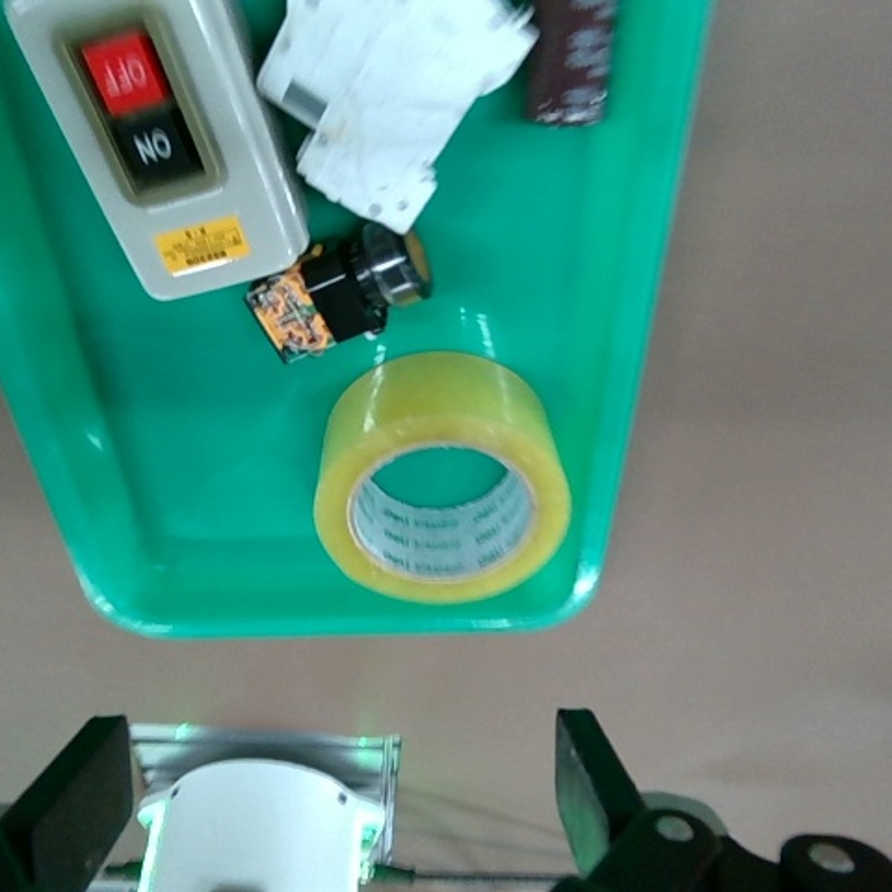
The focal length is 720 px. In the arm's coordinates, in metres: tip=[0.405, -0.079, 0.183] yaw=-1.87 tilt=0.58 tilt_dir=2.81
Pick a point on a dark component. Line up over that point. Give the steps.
Dark component: pixel (573, 65)
Going straight down, the gripper lands at: (374, 331)
Error right in the image ≈ 0.068 m
Error up in the image ≈ 0.107 m
Image right, in the arm's axes = (cos(yaw), sin(yaw)) = (cos(-1.87), sin(-1.87)) = (-0.295, -0.956)
Image up, in the arm's axes = (-sin(yaw), cos(yaw)) = (0.956, -0.295)
Move = error right * image right + error up * image up = 0.068 * (-0.295, -0.956) + 0.107 * (0.956, -0.295) = (0.082, -0.097) m
Target = tip + move = (0.405, -0.079) + (0.082, -0.097) = (0.487, -0.176) m
Length of the move = sqrt(0.082^2 + (-0.097)^2) = 0.127 m
Already lined up (within 0.02 m)? 0.127 >= 0.02, so no
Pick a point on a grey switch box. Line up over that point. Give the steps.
Grey switch box: pixel (155, 140)
Going straight down, the gripper lands at: (374, 331)
Error right in the image ≈ -0.062 m
Error up in the image ≈ 0.093 m
Image right, in the arm's axes = (cos(yaw), sin(yaw)) = (cos(-1.87), sin(-1.87)) = (-0.295, -0.956)
Image up, in the arm's axes = (-sin(yaw), cos(yaw)) = (0.956, -0.295)
Move = error right * image right + error up * image up = -0.062 * (-0.295, -0.956) + 0.093 * (0.956, -0.295) = (0.107, 0.032) m
Target = tip + move = (0.405, -0.079) + (0.107, 0.032) = (0.512, -0.047) m
Length of the move = sqrt(0.107^2 + 0.032^2) = 0.112 m
Already lined up (within 0.02 m)? 0.112 >= 0.02, so no
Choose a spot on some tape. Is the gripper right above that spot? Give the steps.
Tape: pixel (441, 478)
Going straight down, the gripper lands at: (374, 331)
Error right in the image ≈ 0.031 m
Error up in the image ≈ -0.085 m
Image right, in the arm's axes = (cos(yaw), sin(yaw)) = (cos(-1.87), sin(-1.87)) = (-0.295, -0.956)
Image up, in the arm's axes = (-sin(yaw), cos(yaw)) = (0.956, -0.295)
Move = error right * image right + error up * image up = 0.031 * (-0.295, -0.956) + (-0.085) * (0.956, -0.295) = (-0.090, -0.005) m
Target = tip + move = (0.405, -0.079) + (-0.090, -0.005) = (0.315, -0.084) m
Length of the move = sqrt((-0.090)^2 + (-0.005)^2) = 0.090 m
Lined up (within 0.02 m)? 0.090 >= 0.02, so no
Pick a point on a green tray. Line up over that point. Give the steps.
Green tray: pixel (220, 465)
Going straight down, the gripper lands at: (374, 331)
Error right in the image ≈ -0.079 m
Error up in the image ≈ -0.074 m
Image right, in the arm's axes = (cos(yaw), sin(yaw)) = (cos(-1.87), sin(-1.87)) = (-0.295, -0.956)
Image up, in the arm's axes = (-sin(yaw), cos(yaw)) = (0.956, -0.295)
Move = error right * image right + error up * image up = -0.079 * (-0.295, -0.956) + (-0.074) * (0.956, -0.295) = (-0.047, 0.097) m
Target = tip + move = (0.405, -0.079) + (-0.047, 0.097) = (0.358, 0.018) m
Length of the move = sqrt((-0.047)^2 + 0.097^2) = 0.108 m
Already lined up (within 0.02 m)? 0.108 >= 0.02, so no
